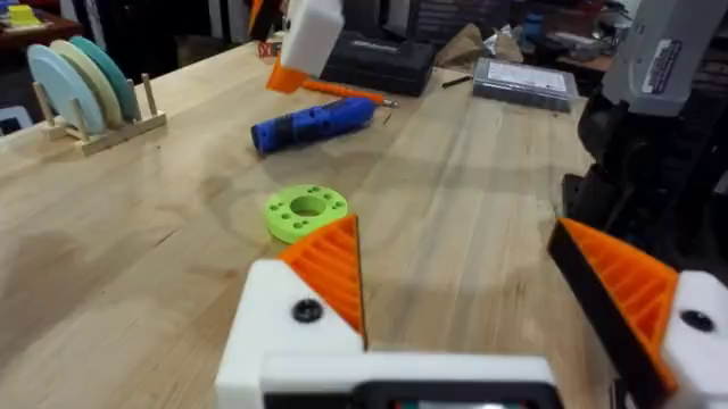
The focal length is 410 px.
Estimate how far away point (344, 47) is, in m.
0.81
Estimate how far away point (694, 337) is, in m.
0.13
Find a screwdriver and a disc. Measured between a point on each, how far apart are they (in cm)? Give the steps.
Screwdriver: at (313, 123), depth ≈ 58.0 cm
Disc: at (304, 213), depth ≈ 45.6 cm
Gap in the image plane ≈ 12.5 cm
Depth gap = 58.0 - 45.6 = 12.4 cm
Straight-line distance = sqrt(gap in the image plane^2 + depth gap^2) = sqrt(12.5^2 + 12.4^2) = 17.6 cm
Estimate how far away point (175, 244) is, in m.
0.40
